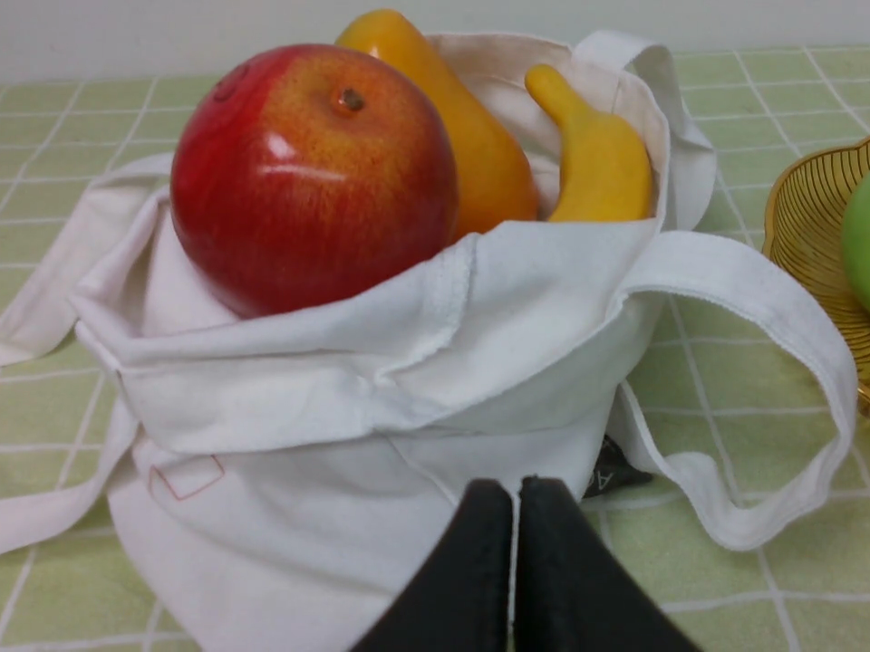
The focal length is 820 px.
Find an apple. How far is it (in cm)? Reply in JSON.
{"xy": [313, 177], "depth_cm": 19.9}
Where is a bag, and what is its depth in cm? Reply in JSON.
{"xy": [348, 407], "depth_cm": 20.9}
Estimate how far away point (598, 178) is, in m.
0.278
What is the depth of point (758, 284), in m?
0.215
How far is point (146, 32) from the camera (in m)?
0.532
